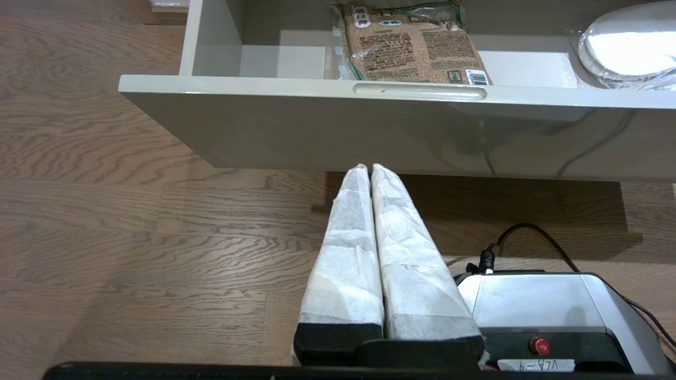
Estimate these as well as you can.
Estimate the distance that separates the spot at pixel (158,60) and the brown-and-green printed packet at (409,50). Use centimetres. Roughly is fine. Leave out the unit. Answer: 87
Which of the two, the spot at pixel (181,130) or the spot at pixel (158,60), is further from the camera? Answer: spot at pixel (158,60)
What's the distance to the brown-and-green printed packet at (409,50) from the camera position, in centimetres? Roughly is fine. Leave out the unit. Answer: 49
